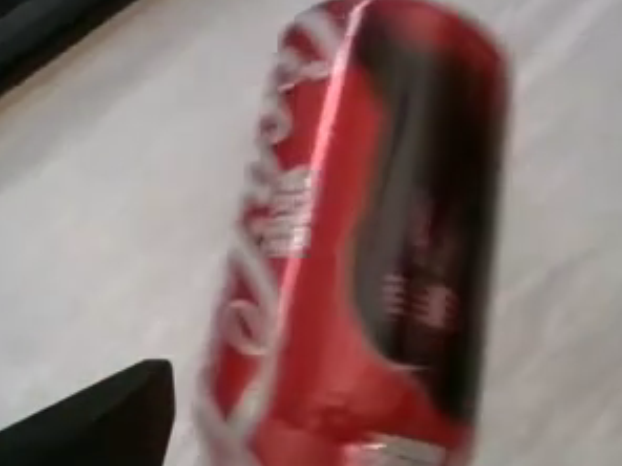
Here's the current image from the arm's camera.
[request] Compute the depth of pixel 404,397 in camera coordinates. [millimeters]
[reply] Roughly 130 millimeters from the viewpoint.
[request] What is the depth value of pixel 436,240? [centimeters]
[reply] It's roughly 14.0 centimeters from the lens.
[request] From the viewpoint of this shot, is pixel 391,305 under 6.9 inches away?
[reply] Yes
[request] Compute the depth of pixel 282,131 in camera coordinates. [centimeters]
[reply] Estimated at 15.8 centimeters.
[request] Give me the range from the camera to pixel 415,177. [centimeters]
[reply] Around 14.3 centimeters.
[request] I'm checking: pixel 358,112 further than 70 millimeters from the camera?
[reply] Yes
